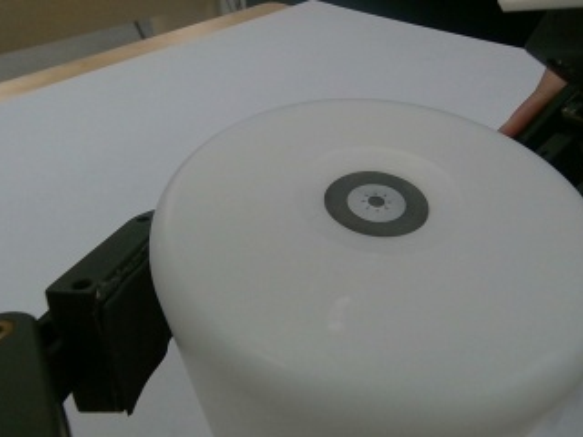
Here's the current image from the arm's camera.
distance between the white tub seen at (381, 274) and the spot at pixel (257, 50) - 17 inches
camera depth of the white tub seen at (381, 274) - 2 inches
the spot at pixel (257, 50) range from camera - 18 inches
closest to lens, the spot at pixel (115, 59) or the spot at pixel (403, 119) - the spot at pixel (403, 119)
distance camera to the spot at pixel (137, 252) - 3 inches
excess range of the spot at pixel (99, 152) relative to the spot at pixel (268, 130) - 9 inches
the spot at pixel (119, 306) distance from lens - 3 inches
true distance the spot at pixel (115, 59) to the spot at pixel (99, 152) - 9 inches
